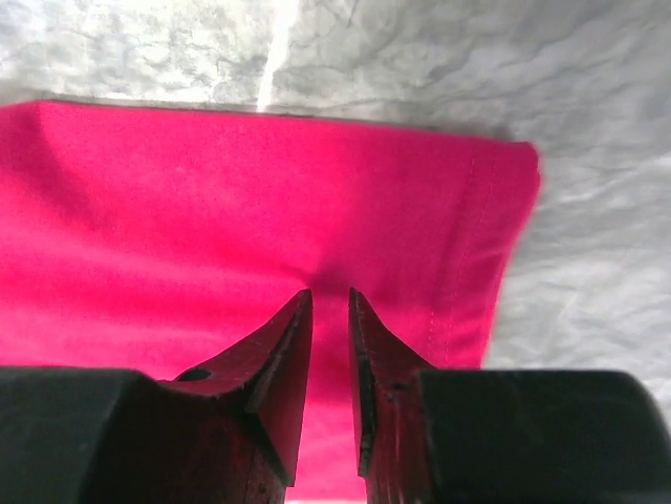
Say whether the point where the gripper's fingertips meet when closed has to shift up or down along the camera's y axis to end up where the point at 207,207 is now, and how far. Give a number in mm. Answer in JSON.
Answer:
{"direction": "up", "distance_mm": 33}

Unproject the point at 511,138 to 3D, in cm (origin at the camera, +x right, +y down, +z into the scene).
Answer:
(5.4, -3.6, 13.4)

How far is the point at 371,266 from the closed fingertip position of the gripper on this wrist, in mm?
20

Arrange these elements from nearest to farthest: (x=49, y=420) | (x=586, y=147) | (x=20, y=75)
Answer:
(x=49, y=420) < (x=20, y=75) < (x=586, y=147)

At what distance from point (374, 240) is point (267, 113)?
0.056 meters

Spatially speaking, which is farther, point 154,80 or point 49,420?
point 154,80

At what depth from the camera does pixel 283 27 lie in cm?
11.3

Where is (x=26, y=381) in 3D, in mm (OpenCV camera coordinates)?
(-26, 11, 34)

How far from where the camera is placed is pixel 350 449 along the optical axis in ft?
0.655

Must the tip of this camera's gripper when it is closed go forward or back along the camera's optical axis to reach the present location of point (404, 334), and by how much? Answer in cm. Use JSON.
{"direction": "forward", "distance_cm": 2.0}

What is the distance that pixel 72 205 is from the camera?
132 mm

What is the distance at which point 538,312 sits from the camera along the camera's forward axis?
0.573 feet

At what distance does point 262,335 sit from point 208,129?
65 millimetres

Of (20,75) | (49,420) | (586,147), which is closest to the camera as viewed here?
(49,420)

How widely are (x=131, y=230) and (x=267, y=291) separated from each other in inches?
2.01

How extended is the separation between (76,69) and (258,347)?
9.4 cm

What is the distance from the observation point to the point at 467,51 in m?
0.119

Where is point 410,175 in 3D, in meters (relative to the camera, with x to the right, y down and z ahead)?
(0.022, -0.024, 0.135)

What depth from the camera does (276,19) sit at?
112mm

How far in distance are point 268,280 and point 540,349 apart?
127 mm

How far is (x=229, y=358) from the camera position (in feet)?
0.286

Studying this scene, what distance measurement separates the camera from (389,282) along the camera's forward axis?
0.156 metres

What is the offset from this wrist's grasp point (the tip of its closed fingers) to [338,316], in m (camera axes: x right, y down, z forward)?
(0.003, 0.008, 0.014)

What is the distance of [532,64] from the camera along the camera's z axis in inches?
4.80

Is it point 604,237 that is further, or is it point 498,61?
point 604,237

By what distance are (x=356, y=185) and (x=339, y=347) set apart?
7.0cm
